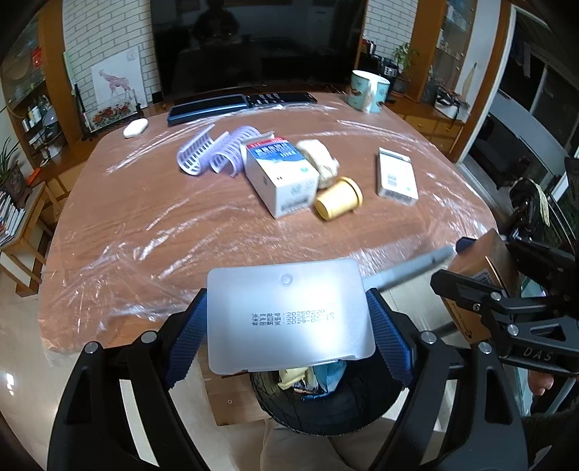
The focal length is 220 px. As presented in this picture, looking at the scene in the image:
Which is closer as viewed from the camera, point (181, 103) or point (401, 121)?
point (401, 121)

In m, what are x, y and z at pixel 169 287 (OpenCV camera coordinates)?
(-0.104, 0.045, 0.173)

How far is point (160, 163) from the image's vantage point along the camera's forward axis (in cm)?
27.3

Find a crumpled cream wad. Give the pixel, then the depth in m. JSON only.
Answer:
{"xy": [318, 159], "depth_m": 0.213}

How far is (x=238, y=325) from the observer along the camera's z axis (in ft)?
0.311

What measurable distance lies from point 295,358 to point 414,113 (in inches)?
76.16

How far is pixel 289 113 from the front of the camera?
1.222 ft

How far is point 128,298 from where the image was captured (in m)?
0.161

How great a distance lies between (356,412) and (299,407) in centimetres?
10.1

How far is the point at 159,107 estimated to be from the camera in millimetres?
1136

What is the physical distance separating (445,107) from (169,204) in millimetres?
2370

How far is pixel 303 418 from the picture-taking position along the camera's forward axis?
25.0cm

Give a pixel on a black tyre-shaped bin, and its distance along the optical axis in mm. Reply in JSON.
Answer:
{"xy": [326, 402], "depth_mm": 335}

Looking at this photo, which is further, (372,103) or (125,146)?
(372,103)

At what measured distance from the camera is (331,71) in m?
1.139

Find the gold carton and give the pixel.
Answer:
(481, 275)

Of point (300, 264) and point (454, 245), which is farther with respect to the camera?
point (454, 245)

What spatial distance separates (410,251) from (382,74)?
161.3 cm

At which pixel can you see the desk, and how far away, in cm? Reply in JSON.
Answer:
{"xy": [181, 225], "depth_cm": 21.3}

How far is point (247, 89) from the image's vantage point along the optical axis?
116.7 centimetres

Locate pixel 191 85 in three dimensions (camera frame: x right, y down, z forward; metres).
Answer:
(-0.547, -0.864, 0.967)

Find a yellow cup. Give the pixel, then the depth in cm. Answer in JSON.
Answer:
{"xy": [338, 199], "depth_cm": 21.1}

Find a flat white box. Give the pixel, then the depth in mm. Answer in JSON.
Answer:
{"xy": [396, 176], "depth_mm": 255}
